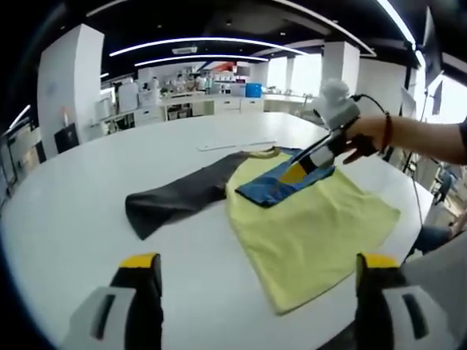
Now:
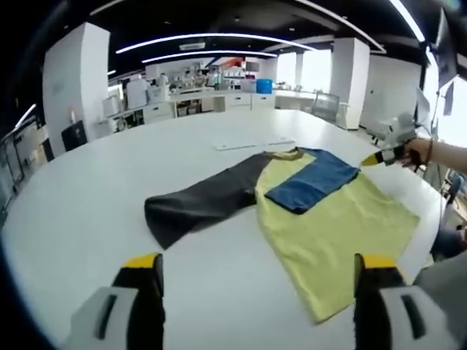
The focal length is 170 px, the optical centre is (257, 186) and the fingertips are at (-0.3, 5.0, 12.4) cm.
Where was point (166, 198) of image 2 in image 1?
[145, 194]
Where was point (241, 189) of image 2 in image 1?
[214, 185]
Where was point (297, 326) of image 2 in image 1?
[261, 318]
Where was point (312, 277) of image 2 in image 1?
[277, 268]
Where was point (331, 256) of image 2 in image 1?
[297, 248]
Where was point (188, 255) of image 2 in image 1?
[162, 245]
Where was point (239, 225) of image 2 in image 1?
[209, 218]
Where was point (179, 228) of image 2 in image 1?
[155, 221]
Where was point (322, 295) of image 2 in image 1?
[286, 286]
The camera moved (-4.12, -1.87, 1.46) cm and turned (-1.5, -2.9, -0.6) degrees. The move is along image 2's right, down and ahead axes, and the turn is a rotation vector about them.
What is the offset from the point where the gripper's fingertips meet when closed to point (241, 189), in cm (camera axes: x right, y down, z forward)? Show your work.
In image 1: (214, 185)
Lens distortion: too large to triangulate
Estimated depth ≈ 35.3 cm
Right of the camera = (x − centre x) × depth ÷ focal length = (241 − 257) × 35.3 ÷ 170 = -3.3 cm
Down from the camera = (y − centre y) × depth ÷ focal length = (189 − 186) × 35.3 ÷ 170 = 0.6 cm
Offset = (right, down, depth) − fingertips = (-3.3, 0.6, 35.3) − (-0.3, 5.0, 12.4) = (-3.0, -4.4, 22.9) cm
Would the fingertips close on that exact spot? no
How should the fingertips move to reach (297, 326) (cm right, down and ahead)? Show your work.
In image 1: (261, 318)
Lens distortion: too large to triangulate
Estimated depth ≈ 14.9 cm
Right of the camera ≈ 4.8 cm
Down from the camera ≈ 16.9 cm
Offset = (right, down, depth) − fingertips = (4.8, 16.9, 14.9) − (-0.3, 5.0, 12.4) = (5.1, 11.9, 2.5) cm
Would the fingertips close on that exact spot? no
